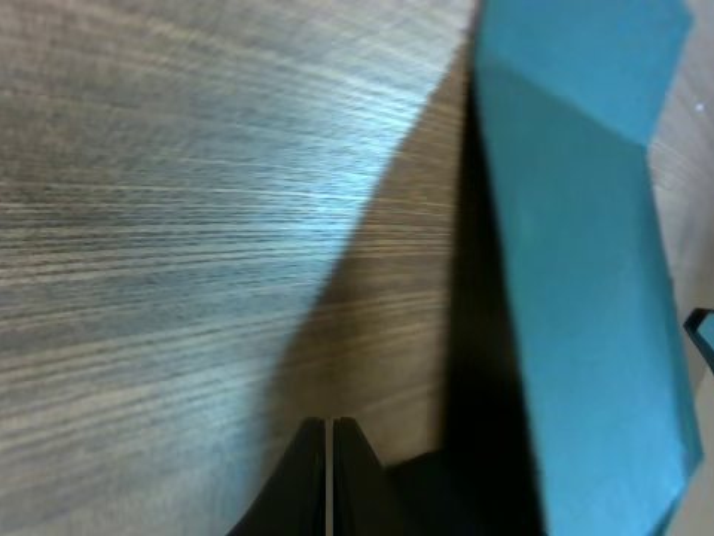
Determine the distance from point (x=204, y=454) to point (x=167, y=145). I need it in centimetres. A rough figure will do. Best guess: 8 centimeters.
Tell me how far into the scene point (x=121, y=186) sits, measured from the camera. I need it in centimetres. A rough figure will do. I'd estimate 10 centimeters.
What is the depth value of point (x=336, y=84)? I need it in centimetres. A rough figure will do. Looks like 13 centimeters.
please estimate depth for point (x=430, y=119)
I need it in centimetres. A rough figure will do. Roughly 16 centimeters from the viewpoint.
Depth to point (x=15, y=317), please. I need it in centimetres. A rough figure will do. Roughly 9 centimeters from the viewpoint.
Where along the depth axis is point (x=167, y=145), counting from the camera? I need it in centimetres. A rough figure will do. Roughly 10 centimeters.
